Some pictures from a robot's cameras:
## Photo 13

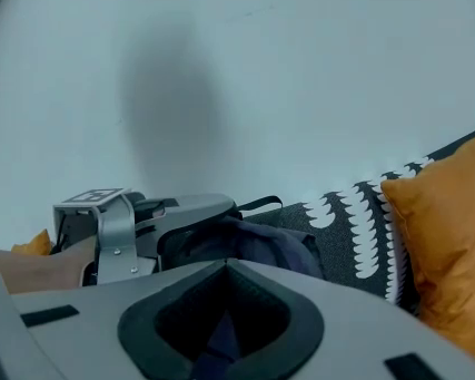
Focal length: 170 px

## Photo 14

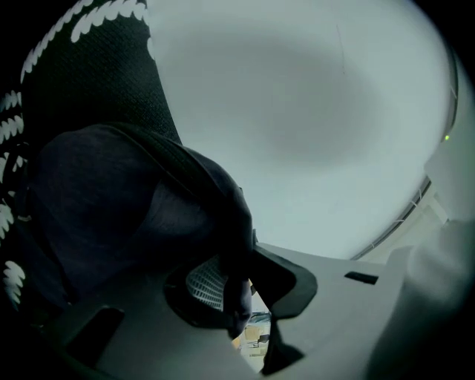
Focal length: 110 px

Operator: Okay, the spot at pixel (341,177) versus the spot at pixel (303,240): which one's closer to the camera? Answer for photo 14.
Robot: The nearer one is the spot at pixel (341,177).
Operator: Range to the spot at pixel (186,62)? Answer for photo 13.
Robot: I'd estimate 25.7 centimetres.
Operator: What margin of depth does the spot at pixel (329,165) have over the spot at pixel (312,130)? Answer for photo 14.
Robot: 4.4 centimetres behind.
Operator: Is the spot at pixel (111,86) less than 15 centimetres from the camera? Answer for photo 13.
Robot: No
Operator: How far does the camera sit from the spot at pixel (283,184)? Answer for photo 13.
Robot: The spot at pixel (283,184) sits about 32.4 centimetres away.
